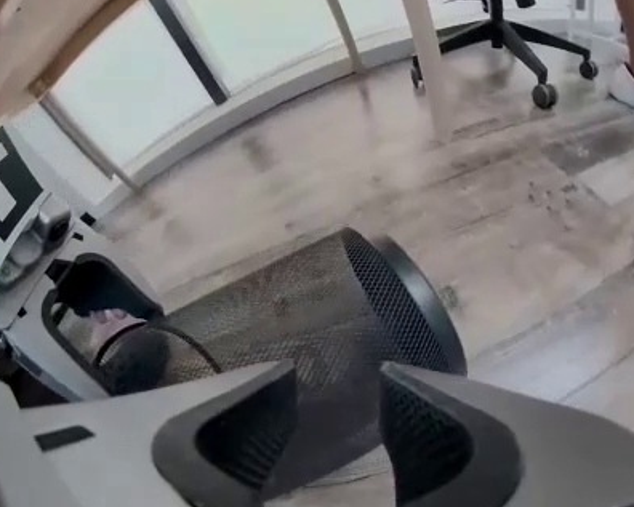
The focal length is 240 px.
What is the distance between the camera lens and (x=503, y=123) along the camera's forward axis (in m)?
0.427

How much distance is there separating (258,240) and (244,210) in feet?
0.424

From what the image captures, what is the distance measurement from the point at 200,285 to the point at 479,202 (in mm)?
569

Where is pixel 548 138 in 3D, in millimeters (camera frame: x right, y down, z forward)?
(493, -251, 358)

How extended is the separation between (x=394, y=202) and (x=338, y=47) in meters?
1.089

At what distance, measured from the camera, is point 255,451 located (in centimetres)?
6.9

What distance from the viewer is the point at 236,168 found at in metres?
0.737

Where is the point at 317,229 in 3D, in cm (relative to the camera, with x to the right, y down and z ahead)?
(0.1, -4.6, 45.9)

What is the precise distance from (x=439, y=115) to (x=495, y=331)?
0.423m

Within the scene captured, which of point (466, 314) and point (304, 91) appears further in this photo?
point (304, 91)

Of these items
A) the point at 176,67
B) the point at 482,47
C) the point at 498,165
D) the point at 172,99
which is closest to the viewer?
the point at 498,165

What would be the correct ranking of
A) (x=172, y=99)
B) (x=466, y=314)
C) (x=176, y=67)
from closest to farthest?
(x=466, y=314) < (x=176, y=67) < (x=172, y=99)

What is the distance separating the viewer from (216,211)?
2.090ft

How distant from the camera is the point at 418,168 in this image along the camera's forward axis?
1.467 ft

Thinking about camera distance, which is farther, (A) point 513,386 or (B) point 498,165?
(B) point 498,165

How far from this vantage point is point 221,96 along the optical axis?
1.067 meters

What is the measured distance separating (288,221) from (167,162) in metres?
0.916

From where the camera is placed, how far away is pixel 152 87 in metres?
0.991

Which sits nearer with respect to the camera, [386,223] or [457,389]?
[457,389]

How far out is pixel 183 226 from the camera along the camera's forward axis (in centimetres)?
67.3

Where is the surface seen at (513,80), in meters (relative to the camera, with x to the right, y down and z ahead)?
(0.591, -0.536, 0.507)

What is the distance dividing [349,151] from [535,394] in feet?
1.917

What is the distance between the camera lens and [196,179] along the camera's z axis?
820 millimetres
